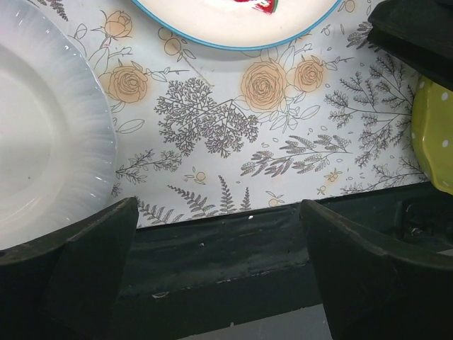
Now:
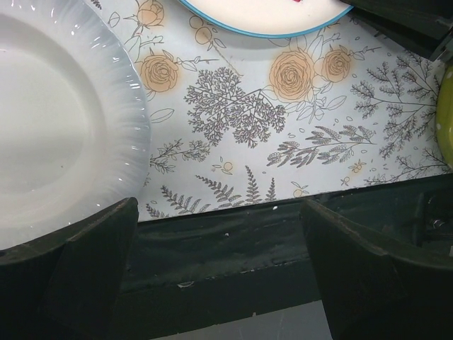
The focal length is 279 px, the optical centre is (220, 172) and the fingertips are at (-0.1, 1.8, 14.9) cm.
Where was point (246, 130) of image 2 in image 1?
[218, 140]
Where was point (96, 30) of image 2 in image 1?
[57, 42]
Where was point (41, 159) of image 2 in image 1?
[7, 170]
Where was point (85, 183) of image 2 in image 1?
[52, 195]
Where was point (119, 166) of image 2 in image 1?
[85, 178]
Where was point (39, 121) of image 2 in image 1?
[3, 132]
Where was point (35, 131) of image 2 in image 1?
out of view
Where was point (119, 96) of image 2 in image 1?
[84, 108]
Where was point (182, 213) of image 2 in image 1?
[155, 223]
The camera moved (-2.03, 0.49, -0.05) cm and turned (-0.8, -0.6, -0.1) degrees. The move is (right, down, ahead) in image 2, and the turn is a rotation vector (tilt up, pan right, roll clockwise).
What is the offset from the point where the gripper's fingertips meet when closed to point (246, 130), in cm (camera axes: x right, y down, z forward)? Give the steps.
In image 1: (218, 140)
Lens distortion: small
With the camera's turn undone = (218, 140) rotated by (0.8, 0.6, 0.1) degrees = (221, 136)
Shift in x = 221 − 246 = -25 px
Pixels from centre = 221 − 220 = 1 px
Depth = (focal length × move right − pixels from centre × move ahead) ÷ shift = (279 × (-2.03) − 1 × (-0.05)) ÷ (-25) = (-566.37 − (-0.05)) ÷ (-25) = -566.32 ÷ (-25) = 22.7 cm
Right of the camera = (x − centre x) × depth ÷ focal length = (246 − 220) × 22.7 ÷ 279 = 2.1 cm
Down from the camera = (y − centre y) × depth ÷ focal length = (130 − 172) × 22.7 ÷ 279 = -3.4 cm
Offset = (right, down, depth) − fingertips = (2.1, -3.4, 22.7) − (-0.1, 1.8, 14.9) = (2.2, -5.2, 7.8) cm
Between the fingers? no
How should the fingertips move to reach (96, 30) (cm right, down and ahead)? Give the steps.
In image 1: (57, 42)
Lens distortion: small
With the camera's turn undone = (57, 42) rotated by (0.8, 0.6, 0.1) degrees = (60, 38)
Shift in x = 60 − 96 = -36 px
Pixels from centre = 60 − 220 = -160 px
Depth = (focal length × move right − pixels from centre × move ahead) ÷ shift = (279 × (-2.03) − (-160) × (-0.05)) ÷ (-36) = (-566.37 − 8) ÷ (-36) = -574.37 ÷ (-36) = 16.0 cm
Right of the camera ≈ -7.2 cm
Down from the camera ≈ -8.3 cm
Offset = (right, down, depth) − fingertips = (-7.2, -8.3, 16.0) − (-0.1, 1.8, 14.9) = (-7.1, -10.1, 1.1) cm
Between the fingers? no
